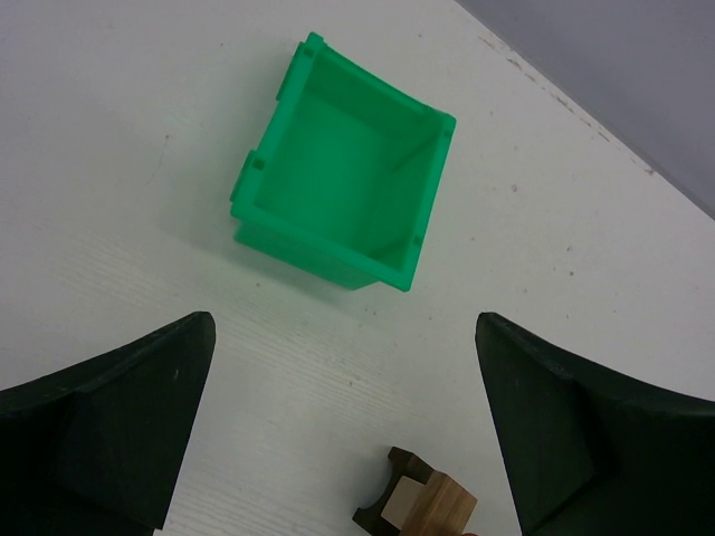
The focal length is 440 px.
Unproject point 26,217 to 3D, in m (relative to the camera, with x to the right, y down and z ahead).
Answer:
(-0.213, -0.034, 0.271)

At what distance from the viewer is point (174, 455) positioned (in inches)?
4.67

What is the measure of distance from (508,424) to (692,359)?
0.554 meters

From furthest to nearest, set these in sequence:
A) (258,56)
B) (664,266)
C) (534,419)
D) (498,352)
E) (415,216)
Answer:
(664,266), (258,56), (415,216), (498,352), (534,419)

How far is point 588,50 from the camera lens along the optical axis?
516mm

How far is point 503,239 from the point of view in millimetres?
432

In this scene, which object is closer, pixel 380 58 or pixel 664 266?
pixel 380 58

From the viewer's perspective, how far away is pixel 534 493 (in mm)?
100

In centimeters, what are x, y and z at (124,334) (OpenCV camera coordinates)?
(-15.3, 4.0, 27.4)

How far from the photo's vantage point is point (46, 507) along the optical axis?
0.070 meters

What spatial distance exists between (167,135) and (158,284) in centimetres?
11.3

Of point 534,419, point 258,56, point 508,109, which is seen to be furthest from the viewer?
point 508,109

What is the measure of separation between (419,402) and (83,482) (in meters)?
0.296

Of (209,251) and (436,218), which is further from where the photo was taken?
(436,218)

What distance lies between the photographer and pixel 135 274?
0.946 ft

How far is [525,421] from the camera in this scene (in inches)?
4.14

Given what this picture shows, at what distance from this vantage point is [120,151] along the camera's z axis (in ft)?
0.996

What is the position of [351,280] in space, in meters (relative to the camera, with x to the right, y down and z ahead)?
(-0.010, 0.007, 0.324)

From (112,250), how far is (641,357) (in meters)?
0.536

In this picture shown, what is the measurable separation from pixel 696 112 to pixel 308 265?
544 millimetres

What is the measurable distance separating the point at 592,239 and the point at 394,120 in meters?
0.277

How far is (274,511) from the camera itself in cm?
28.8

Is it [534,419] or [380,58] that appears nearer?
[534,419]
